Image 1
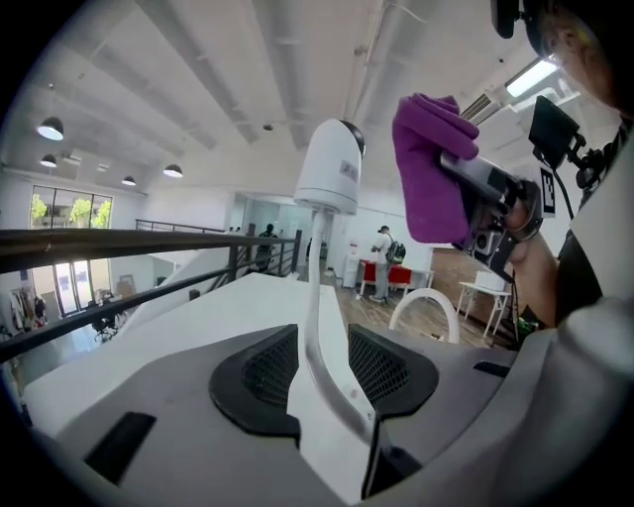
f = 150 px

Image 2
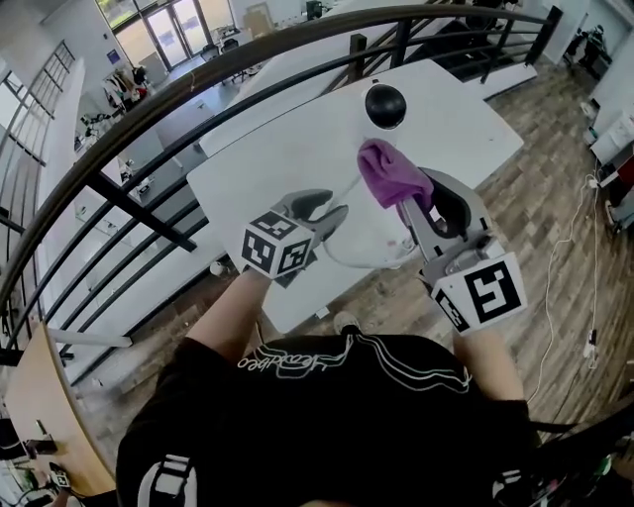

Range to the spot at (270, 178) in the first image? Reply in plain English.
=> Depth: 409 centimeters.
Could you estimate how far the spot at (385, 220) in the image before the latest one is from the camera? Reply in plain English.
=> 407 centimeters from the camera.
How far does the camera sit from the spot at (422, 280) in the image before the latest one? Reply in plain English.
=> 397 centimeters.
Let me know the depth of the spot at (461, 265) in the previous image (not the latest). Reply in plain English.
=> Approximately 278 centimeters.
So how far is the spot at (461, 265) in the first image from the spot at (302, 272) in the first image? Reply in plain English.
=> It comes to 444 centimeters.
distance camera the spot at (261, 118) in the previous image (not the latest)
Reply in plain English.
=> Its depth is about 279 centimeters.
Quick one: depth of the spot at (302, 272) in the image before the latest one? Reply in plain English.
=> The spot at (302, 272) in the image before the latest one sits about 482 centimeters away.
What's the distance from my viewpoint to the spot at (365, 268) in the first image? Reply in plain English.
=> It's roughly 336 centimeters from the lens.
